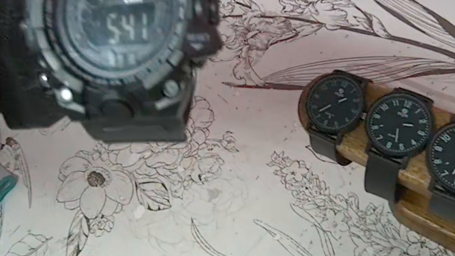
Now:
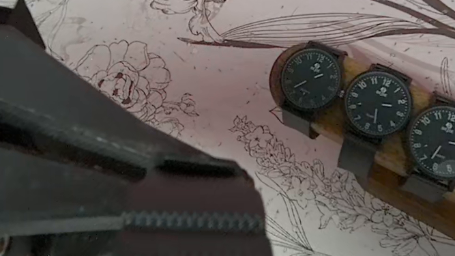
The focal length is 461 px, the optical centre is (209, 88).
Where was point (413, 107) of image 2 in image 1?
[433, 126]
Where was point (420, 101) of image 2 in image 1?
[441, 120]
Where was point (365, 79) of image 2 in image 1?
[386, 102]
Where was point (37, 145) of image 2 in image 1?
moved
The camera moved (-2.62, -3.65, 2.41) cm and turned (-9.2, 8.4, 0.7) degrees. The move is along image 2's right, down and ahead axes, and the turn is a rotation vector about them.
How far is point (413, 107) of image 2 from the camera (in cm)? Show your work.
In image 1: (433, 126)
Lens distortion: small
Without the rotation = (433, 126) rotated by (9.2, -8.4, -0.7) degrees = (354, 49)
Parallax in x = 354 − 413 = -59 px
Pixels from centre = 354 − 209 = 145 px
Depth = (focal length × move right − pixels from centre × move ahead) / parallax = (461 × (-2.62) − 145 × 2.41) / (-59) = (-1207.82 − 349.45) / (-59) = -1557.27 / (-59) = 26.4 cm
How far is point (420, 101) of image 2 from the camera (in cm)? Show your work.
In image 1: (441, 120)
Lens distortion: small
Without the rotation = (441, 120) rotated by (9.2, -8.4, -0.7) degrees = (362, 44)
Parallax in x = 362 − 420 = -58 px
Pixels from centre = 362 − 209 = 153 px
Depth = (focal length × move right − pixels from centre × move ahead) / parallax = (461 × (-2.62) − 153 × 2.41) / (-58) = (-1207.82 − 368.73) / (-58) = -1576.55 / (-58) = 27.2 cm
